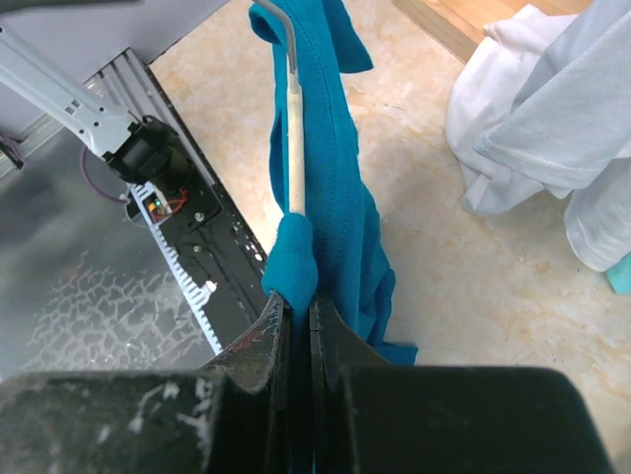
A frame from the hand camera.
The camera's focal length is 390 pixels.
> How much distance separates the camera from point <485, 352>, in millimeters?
Its depth is about 461 mm.
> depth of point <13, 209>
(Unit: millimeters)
Approximately 707 mm.
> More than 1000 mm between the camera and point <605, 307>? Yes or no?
No.
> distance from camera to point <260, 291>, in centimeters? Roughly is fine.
Point <260, 291> sits about 55 cm away.
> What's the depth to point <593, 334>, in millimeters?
Close to 437 mm.
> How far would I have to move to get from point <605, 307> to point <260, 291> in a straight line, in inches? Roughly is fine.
It comes to 17 in.
